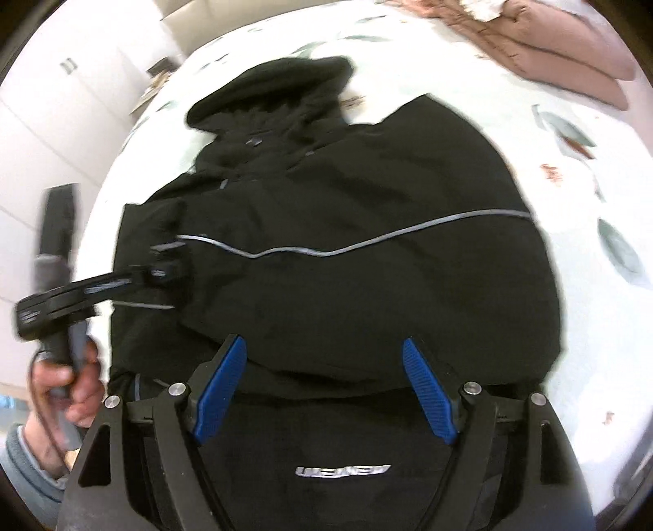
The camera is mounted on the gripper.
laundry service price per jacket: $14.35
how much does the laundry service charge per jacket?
it charges $14.35 per jacket.
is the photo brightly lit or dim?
brightly lit
Determine whether the point at (216, 301) or the point at (286, 144) is closer to the camera.
Pretty sure it's the point at (216, 301).
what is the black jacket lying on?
a white leaf-patterned sheet
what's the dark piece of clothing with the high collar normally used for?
wearing to keep warm
